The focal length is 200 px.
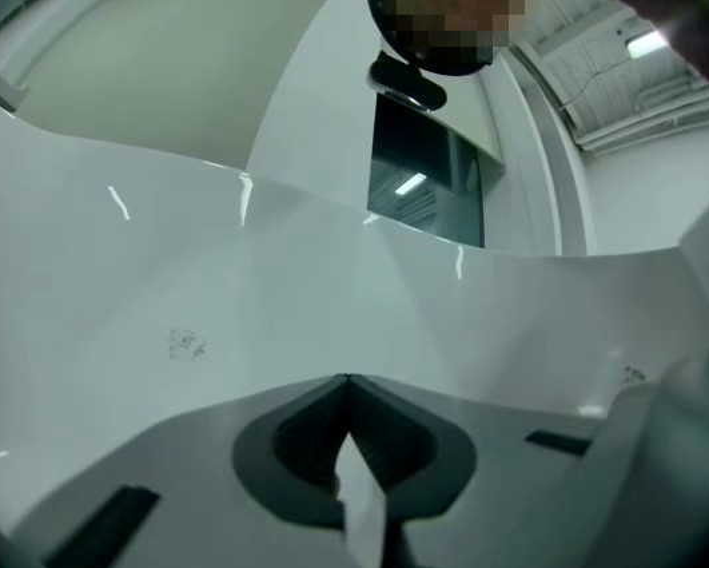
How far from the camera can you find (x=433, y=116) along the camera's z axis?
2.062 feet

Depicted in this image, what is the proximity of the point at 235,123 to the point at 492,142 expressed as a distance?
1.153 meters

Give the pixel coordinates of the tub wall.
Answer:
(192, 284)

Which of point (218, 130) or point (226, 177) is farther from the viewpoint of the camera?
point (218, 130)

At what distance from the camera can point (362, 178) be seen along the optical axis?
1.109ft

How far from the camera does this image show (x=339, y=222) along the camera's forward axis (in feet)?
0.877

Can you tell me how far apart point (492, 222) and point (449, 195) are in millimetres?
394

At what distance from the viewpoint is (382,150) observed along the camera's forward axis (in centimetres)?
93.3

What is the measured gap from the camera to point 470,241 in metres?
1.065

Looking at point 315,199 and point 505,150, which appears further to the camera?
point 505,150

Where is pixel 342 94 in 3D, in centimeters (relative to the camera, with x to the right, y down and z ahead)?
(-2.5, -39.6, 32.3)

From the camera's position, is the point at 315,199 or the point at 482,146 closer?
the point at 315,199

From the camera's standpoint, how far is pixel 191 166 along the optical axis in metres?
0.193

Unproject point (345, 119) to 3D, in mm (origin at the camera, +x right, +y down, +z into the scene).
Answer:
(-18, -321, 326)

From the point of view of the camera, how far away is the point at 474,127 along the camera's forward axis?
73.9cm

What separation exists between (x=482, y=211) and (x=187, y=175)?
1265 millimetres

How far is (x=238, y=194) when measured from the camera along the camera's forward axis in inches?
8.50

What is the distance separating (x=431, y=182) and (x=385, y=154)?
0.345 meters

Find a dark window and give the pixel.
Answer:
[433,187]
